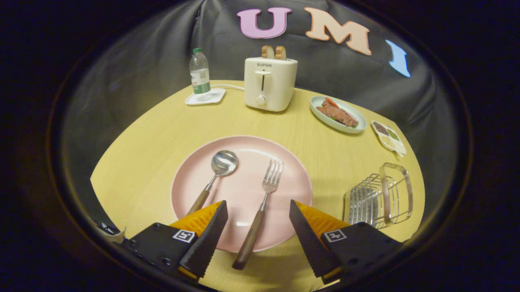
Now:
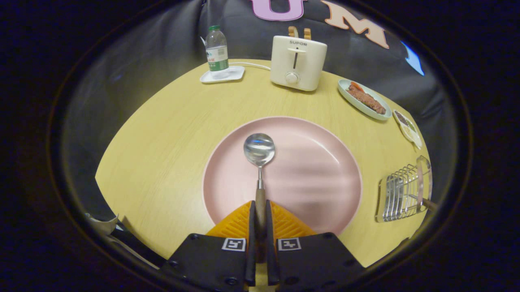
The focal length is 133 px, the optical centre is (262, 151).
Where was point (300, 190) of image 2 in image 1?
[253, 199]
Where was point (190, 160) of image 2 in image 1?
[169, 172]
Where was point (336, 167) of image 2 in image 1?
[288, 180]
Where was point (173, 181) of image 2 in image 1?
[154, 188]
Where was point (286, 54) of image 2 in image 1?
[254, 77]
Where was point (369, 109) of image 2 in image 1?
[338, 124]
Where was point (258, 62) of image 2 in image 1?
[239, 83]
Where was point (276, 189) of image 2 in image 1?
[232, 198]
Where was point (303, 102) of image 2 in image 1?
[270, 122]
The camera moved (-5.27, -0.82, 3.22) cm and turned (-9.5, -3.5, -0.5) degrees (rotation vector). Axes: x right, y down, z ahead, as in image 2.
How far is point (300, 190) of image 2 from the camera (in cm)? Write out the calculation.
Match in image 1: (253, 199)
Lens distortion: too large to triangulate
Depth by eye ≈ 16.4 cm
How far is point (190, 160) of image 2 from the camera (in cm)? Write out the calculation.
Match in image 1: (169, 172)
Lens distortion: too large to triangulate
Depth by eye ≈ 18.9 cm
